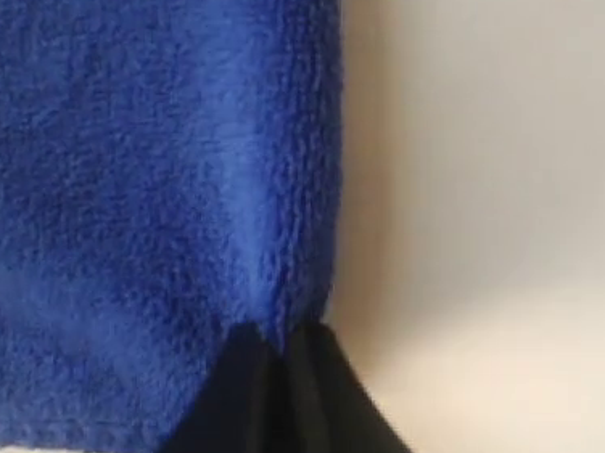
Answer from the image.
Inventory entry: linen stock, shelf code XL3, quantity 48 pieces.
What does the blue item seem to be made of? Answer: It seems to be made of soft, fuzzy terry cloth.
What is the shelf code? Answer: XL3
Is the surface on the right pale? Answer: Yes, it's pale.
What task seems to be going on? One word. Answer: Folding
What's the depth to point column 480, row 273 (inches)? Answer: 5.0
